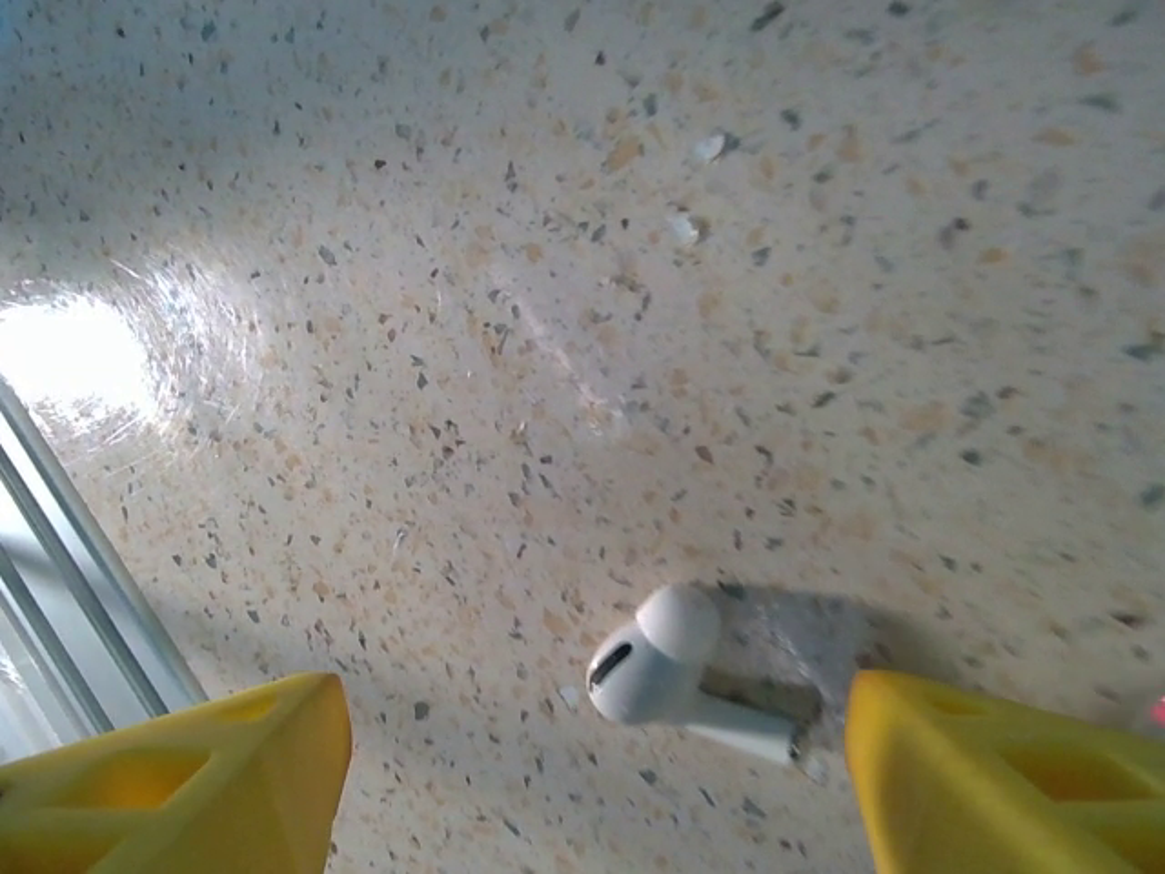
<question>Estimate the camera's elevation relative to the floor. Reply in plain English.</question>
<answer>The lens's height over the floor is 9.8 centimetres.</answer>
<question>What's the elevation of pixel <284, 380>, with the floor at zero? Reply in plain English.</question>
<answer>Relative to the floor, the height of pixel <284, 380> is 0.0 centimetres.</answer>
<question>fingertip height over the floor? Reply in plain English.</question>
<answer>To bring its tips level with the floor, the hand must descend 2.4 centimetres.</answer>
